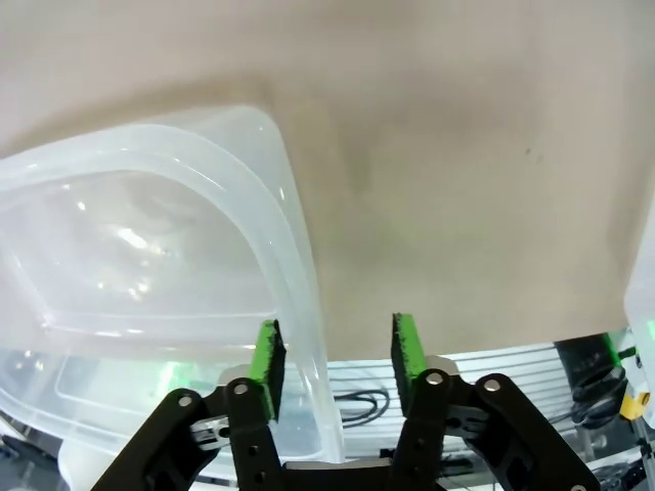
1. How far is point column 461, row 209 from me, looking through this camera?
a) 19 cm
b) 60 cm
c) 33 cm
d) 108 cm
a
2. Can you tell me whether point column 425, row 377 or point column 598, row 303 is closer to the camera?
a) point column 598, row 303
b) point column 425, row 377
b
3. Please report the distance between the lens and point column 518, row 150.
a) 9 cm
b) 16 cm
b
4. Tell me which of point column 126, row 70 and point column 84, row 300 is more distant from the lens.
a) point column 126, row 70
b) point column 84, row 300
b
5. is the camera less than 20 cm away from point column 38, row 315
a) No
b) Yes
a
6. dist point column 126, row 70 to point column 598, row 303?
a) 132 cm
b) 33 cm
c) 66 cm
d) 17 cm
b
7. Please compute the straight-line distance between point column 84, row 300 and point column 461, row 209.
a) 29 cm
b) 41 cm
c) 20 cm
a
